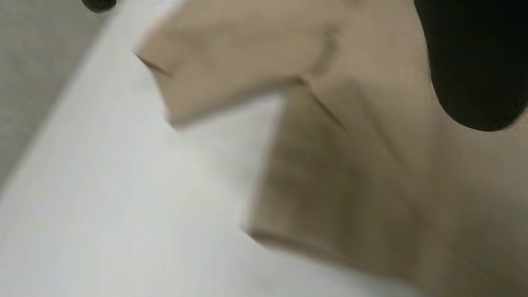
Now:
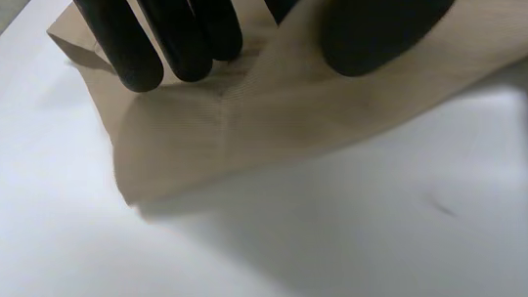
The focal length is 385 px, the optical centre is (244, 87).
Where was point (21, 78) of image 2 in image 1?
[121, 70]
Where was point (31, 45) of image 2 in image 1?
[123, 48]
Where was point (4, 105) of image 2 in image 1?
[114, 86]
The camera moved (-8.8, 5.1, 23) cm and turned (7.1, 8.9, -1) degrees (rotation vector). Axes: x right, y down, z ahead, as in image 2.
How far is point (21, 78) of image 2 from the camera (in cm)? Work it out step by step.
Match in image 1: (121, 70)
Lens distortion: small
Corrected for the turn = (121, 70) rotated by (-7.1, -8.9, 1) degrees = (51, 115)
Parallax in y = 115 - 78 = 37 px
Pixels from centre = 115 - 87 = 28 px
Depth = (focal length * move down - pixels from centre * move ahead) / parallax = (385 * 5.1 - 28 * 23) / 37 = (1963.5 - 644) / 37 = 1319.5 / 37 = 35.7 cm
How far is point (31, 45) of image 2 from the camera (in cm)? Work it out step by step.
Match in image 1: (123, 48)
Lens distortion: small
Corrected for the turn = (123, 48) rotated by (-7.1, -8.9, 1) degrees = (54, 92)
Parallax in y = 92 - 45 = 47 px
Pixels from centre = 92 - 87 = 5 px
Depth = (focal length * move down - pixels from centre * move ahead) / parallax = (385 * 5.1 - 5 * 23) / 47 = (1963.5 - 115) / 47 = 1848.5 / 47 = 39.3 cm
